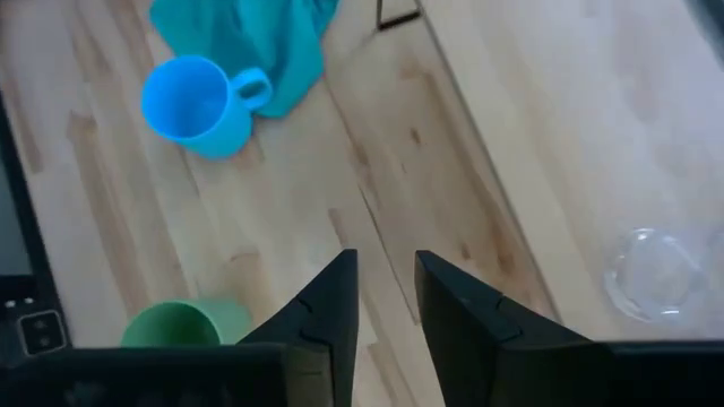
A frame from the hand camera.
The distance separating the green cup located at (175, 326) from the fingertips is 31.1cm.
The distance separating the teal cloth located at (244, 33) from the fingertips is 40.1cm.
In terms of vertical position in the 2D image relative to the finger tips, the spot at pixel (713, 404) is further down.
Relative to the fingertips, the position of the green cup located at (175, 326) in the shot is lower.
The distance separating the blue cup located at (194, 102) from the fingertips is 37.3cm.
